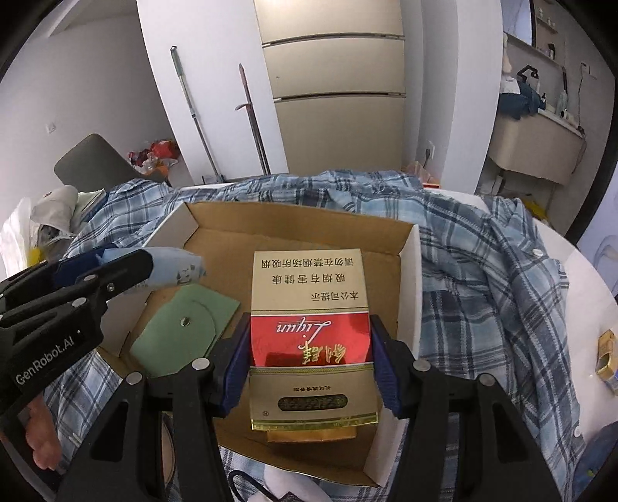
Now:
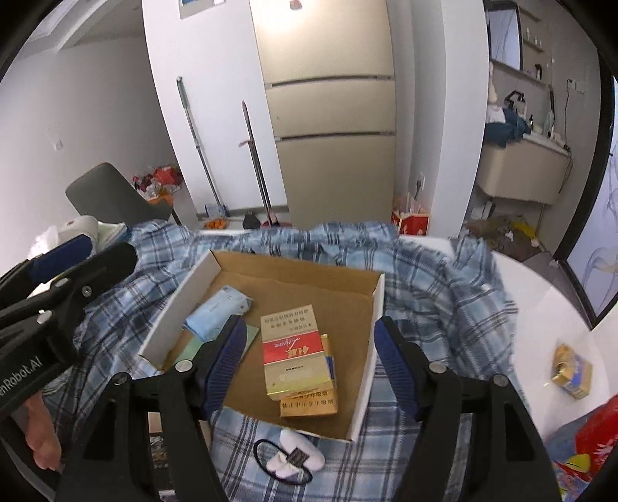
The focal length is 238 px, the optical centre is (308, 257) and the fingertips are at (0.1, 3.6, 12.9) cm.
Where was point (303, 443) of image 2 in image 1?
[298, 484]
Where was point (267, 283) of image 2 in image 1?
[255, 240]
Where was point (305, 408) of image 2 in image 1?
[305, 432]
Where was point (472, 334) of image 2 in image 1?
[536, 313]
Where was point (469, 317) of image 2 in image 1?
[530, 289]
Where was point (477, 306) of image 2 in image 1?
[535, 274]
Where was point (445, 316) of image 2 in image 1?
[499, 286]
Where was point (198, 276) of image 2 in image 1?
[167, 232]
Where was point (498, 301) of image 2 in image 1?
[553, 271]
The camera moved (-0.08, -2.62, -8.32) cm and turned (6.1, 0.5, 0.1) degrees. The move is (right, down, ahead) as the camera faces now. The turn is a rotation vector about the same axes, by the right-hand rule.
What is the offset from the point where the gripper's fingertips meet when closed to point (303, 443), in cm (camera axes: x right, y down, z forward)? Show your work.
Same point in image 1: (298, 484)
Lens distortion: too large to triangulate
Depth by eye ≈ 14.9 cm
Right of the camera ≈ -0.4 cm
Down from the camera ≈ 15.0 cm
From the fingertips = (right, down, depth) − fingertips = (-0.4, 15.0, 14.9) − (0.1, 3.6, 12.9) = (-0.5, 11.4, 2.0) cm
If I closed now, would that point be between the fingertips? no
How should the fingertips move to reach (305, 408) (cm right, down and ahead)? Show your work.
Same point in image 1: (305, 432)
Lens distortion: noticeable, but triangulation still works here
With the camera's turn undone = (305, 432) rotated by (-6.1, -0.5, -0.1) degrees = (303, 475)
Disparity in y = 475 − 408 = 67 px
Pixels from centre = 475 − 257 = 218 px
Depth = (focal length × move down − pixels from centre × move ahead) ÷ disparity = (238 × (-2.62) − 218 × (-8.32)) ÷ 67 = (-623.56 − (-1813.76)) ÷ 67 = 1190.2 ÷ 67 = 17.8 cm
Right of the camera ≈ -0.2 cm
Down from the camera ≈ 13.2 cm
From the fingertips = (right, down, depth) − fingertips = (-0.2, 13.2, 17.8) − (0.1, 3.6, 12.9) = (-0.3, 9.6, 4.9) cm
If I closed now, would that point be between the fingertips? no
